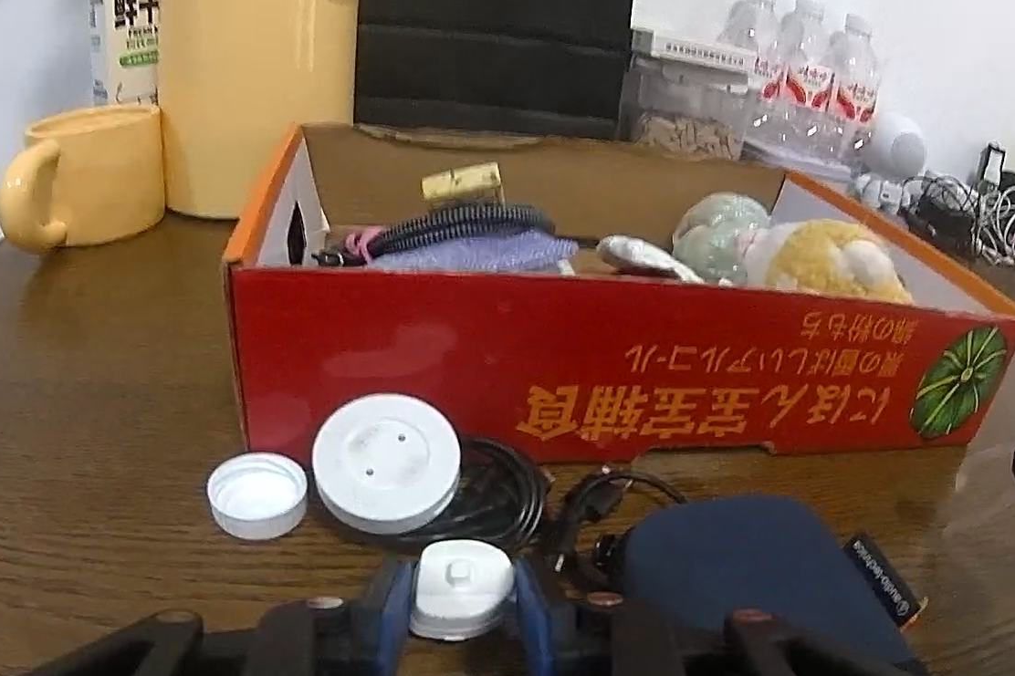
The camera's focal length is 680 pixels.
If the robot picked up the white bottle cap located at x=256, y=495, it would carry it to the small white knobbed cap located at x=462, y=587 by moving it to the right in the frame.
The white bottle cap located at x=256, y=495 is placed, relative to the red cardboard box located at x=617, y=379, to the left in this shot.
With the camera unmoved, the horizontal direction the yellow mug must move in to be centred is right.
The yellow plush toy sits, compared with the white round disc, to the right in the photo.
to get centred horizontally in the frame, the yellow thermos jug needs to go right.
